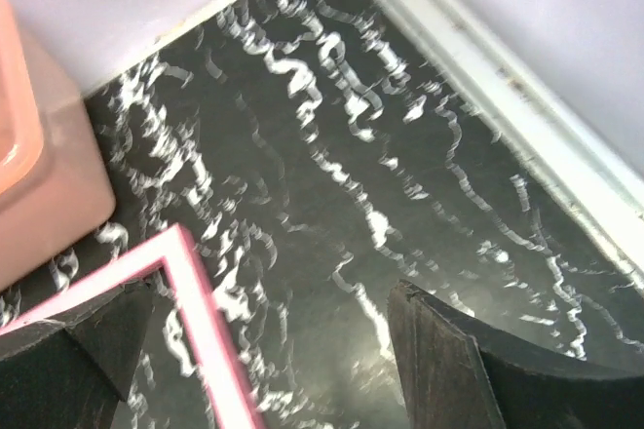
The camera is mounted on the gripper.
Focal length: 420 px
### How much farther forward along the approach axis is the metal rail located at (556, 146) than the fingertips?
15.6 centimeters

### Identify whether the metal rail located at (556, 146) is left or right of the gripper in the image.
right

